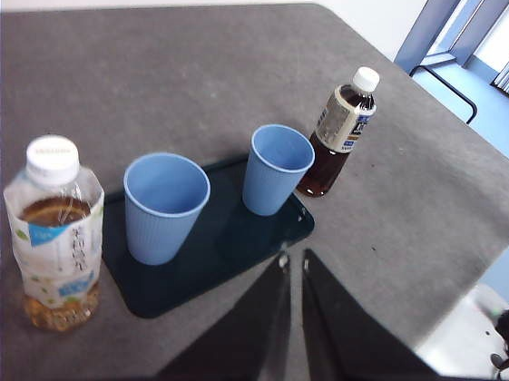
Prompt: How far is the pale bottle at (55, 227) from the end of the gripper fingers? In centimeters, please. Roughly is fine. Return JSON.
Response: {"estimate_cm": 25}

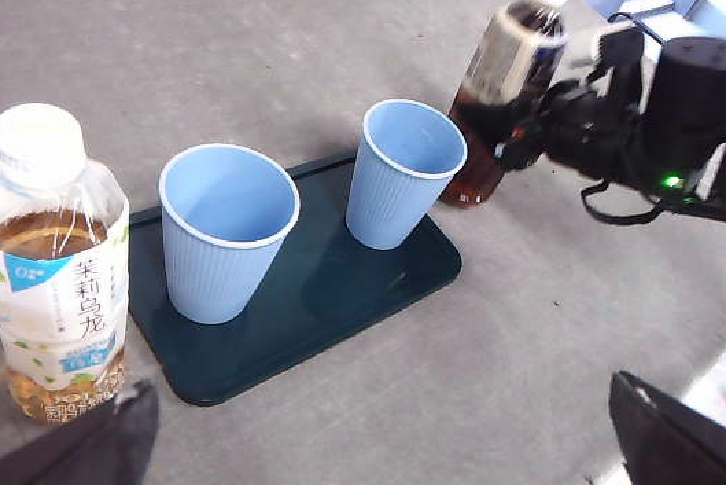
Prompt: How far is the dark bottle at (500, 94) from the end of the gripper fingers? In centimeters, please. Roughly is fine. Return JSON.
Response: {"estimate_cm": 42}

